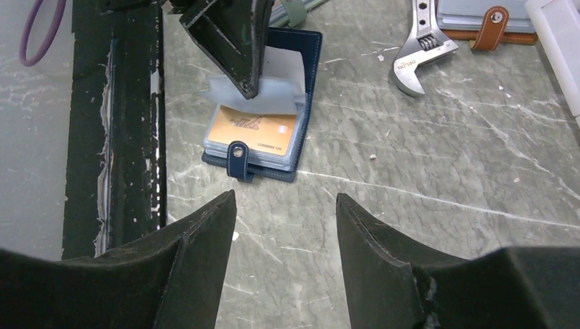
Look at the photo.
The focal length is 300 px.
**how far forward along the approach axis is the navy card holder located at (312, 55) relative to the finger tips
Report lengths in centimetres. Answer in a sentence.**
Along where the gripper points, the separation between its tips and the navy card holder located at (312, 55) is 21.2cm.

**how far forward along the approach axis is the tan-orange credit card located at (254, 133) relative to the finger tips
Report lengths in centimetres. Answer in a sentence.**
Along where the gripper points, the separation between its tips and the tan-orange credit card located at (254, 133) is 13.6cm.

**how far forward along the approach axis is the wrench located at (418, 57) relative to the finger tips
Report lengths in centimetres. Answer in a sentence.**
Along where the gripper points, the separation between its tips and the wrench located at (418, 57) is 19.2cm.

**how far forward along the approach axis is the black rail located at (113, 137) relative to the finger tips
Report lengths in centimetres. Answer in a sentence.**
Along where the gripper points, the separation between its tips and the black rail located at (113, 137) is 16.7cm.

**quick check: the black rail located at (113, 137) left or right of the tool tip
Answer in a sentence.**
The side of the gripper that the black rail located at (113, 137) is on is the left.

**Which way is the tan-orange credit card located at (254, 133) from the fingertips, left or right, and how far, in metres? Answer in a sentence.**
With respect to the gripper tips, the lateral displacement of the tan-orange credit card located at (254, 133) is 0.037m left.

